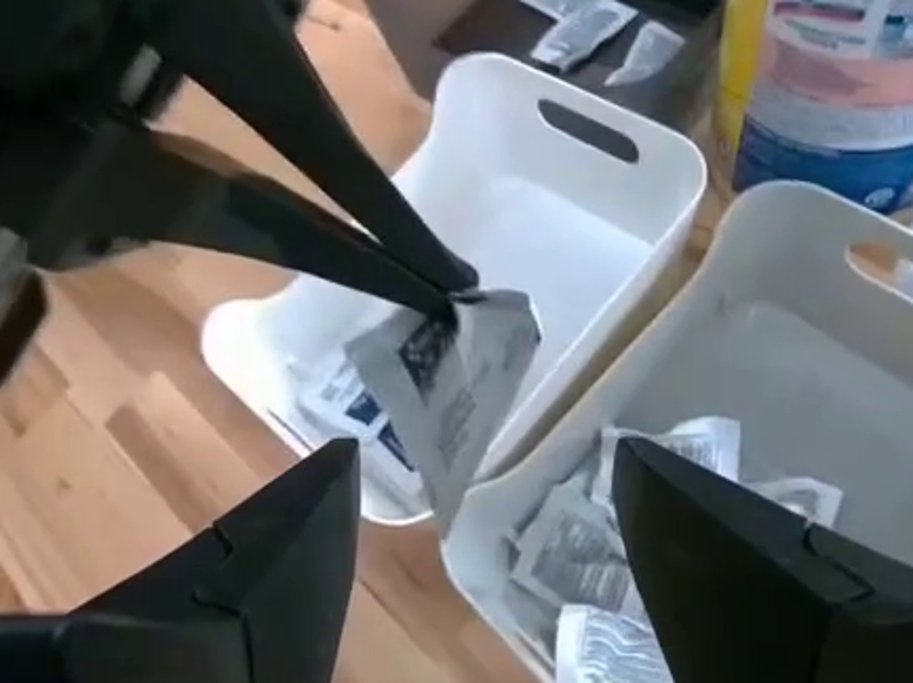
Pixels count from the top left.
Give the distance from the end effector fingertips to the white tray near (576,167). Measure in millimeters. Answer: That's about 260 mm.
